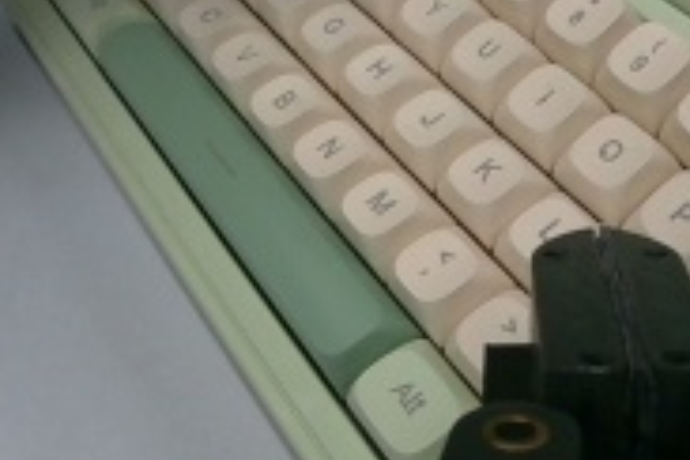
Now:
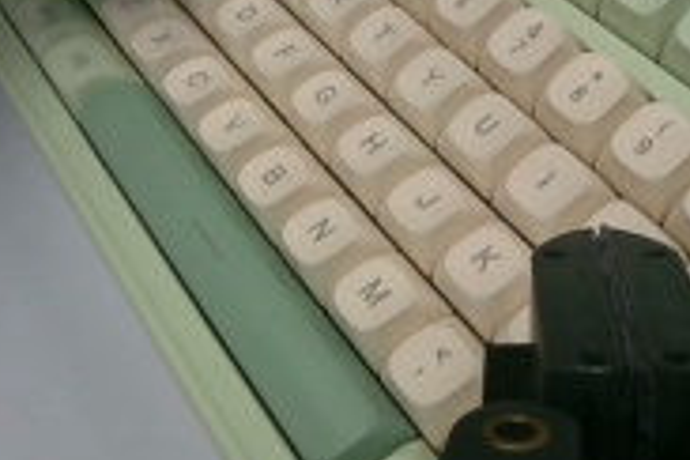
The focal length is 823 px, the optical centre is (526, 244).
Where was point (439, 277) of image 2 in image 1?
[442, 189]
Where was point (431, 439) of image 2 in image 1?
[435, 335]
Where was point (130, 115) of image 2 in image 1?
[145, 50]
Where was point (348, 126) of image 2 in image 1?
[356, 53]
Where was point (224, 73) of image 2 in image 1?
[236, 10]
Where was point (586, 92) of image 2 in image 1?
[583, 16]
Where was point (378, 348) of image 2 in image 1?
[384, 251]
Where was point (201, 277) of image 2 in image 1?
[215, 194]
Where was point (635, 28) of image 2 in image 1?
out of view
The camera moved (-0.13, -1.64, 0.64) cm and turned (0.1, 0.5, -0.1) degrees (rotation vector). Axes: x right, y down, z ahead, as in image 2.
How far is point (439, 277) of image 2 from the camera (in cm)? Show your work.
Match in image 1: (442, 189)
Lens distortion: small
With the camera's turn undone = (442, 189) rotated by (-0.1, -0.5, 0.1) degrees = (435, 190)
Parallax in y = 190 - 277 = -87 px
Pixels from centre = 190 - 244 = -54 px
Depth = (focal length × move down - pixels from centre × move ahead) / parallax = (823 × (-1.64) - (-54) × 0.64) / (-87) = (-1349.72 - (-34.56)) / (-87) = -1315.16 / (-87) = 15.1 cm
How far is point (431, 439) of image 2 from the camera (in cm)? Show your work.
Match in image 1: (435, 335)
Lens distortion: small
With the camera's turn undone = (435, 335) rotated by (-0.1, -0.5, 0.1) degrees = (428, 336)
Parallax in y = 336 - 439 = -103 px
Pixels from centre = 336 - 244 = 92 px
Depth = (focal length × move down - pixels from centre × move ahead) / parallax = (823 × (-1.64) - 92 × 0.64) / (-103) = (-1349.72 - 58.88) / (-103) = -1408.6 / (-103) = 13.7 cm
